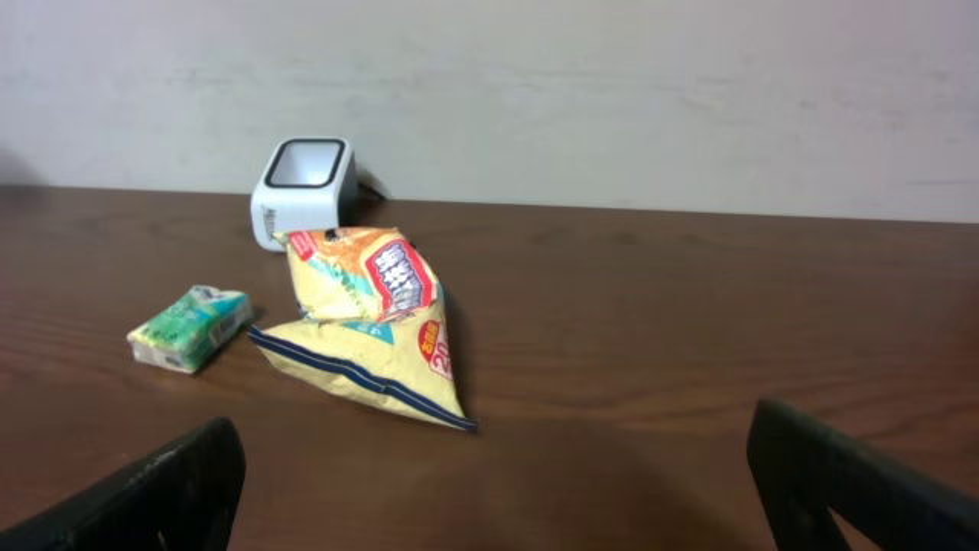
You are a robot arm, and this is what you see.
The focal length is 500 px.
Tell me the distance between the camera and the small teal pack. Answer in millimeters. -> 352
how far do the fingers have to go forward to get to the scanner
Answer in millimeters. -> 396
State whether the small teal pack appears left or right of the gripper. -> left
